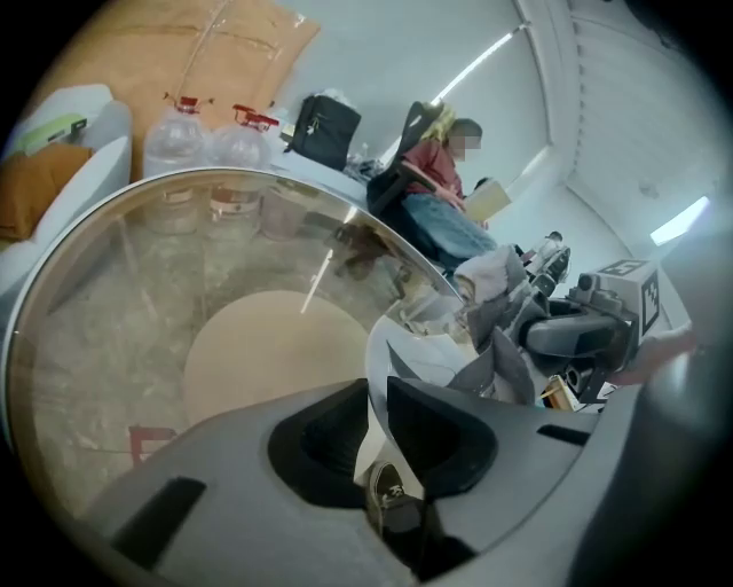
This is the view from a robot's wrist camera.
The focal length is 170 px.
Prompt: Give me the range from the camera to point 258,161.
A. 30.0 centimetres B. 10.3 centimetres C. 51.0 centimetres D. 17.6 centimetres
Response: C

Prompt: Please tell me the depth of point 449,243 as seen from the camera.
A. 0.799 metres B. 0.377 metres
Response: A

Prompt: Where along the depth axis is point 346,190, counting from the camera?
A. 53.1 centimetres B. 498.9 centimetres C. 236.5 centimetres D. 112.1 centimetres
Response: D

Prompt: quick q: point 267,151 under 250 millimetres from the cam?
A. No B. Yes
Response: A

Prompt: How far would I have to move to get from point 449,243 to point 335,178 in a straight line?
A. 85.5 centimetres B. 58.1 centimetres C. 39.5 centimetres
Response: A

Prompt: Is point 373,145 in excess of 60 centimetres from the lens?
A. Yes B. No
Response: A

